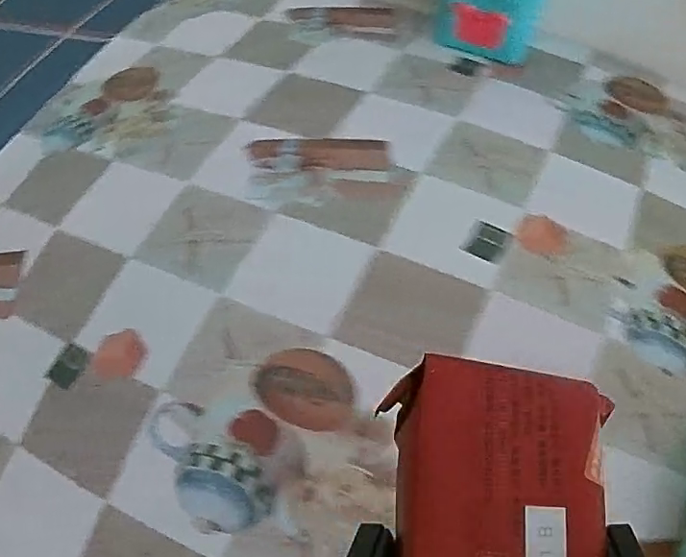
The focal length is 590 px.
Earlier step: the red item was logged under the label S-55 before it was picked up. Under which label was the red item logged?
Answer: S-55
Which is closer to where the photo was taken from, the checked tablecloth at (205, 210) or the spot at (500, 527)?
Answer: The spot at (500, 527)
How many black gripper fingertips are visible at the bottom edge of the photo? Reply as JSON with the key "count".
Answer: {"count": 2}
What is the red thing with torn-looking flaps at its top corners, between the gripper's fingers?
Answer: A red box or carton
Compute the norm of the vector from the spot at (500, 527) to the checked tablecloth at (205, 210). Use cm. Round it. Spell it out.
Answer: Thirty centimetres
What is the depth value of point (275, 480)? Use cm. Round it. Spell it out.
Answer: Twenty-six centimetres
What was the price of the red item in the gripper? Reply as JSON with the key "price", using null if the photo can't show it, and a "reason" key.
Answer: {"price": null, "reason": "The photo does not show what it cost, so I can't tell."}
